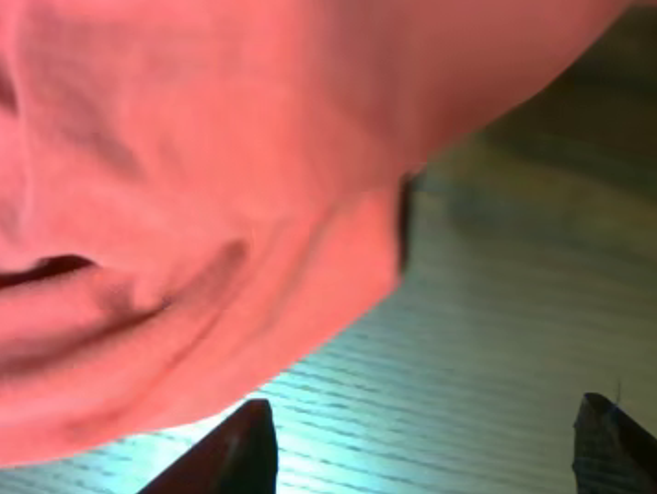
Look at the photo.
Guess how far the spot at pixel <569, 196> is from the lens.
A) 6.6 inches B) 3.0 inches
A
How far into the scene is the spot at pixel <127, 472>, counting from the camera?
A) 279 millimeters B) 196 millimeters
B
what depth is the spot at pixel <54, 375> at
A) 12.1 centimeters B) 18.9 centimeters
B
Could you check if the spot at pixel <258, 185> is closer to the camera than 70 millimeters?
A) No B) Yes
A
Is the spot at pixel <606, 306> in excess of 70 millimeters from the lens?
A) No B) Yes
B
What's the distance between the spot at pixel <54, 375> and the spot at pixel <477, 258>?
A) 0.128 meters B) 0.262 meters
A
